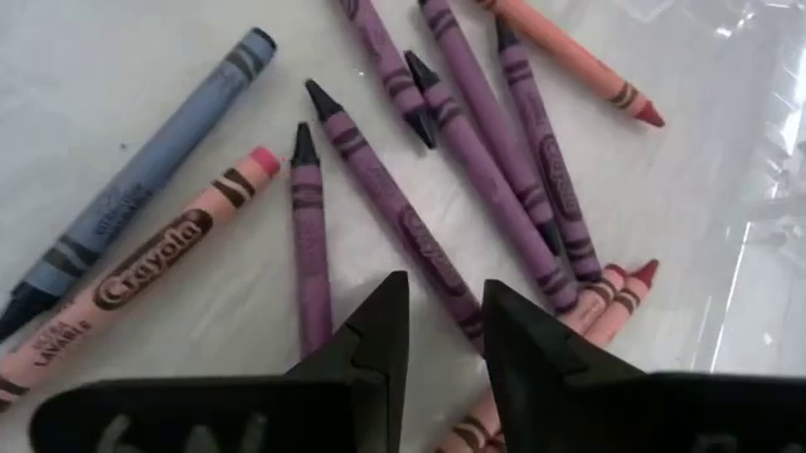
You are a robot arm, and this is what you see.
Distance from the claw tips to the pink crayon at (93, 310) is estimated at 8.1 cm.
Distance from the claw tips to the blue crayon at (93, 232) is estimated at 8.4 cm.
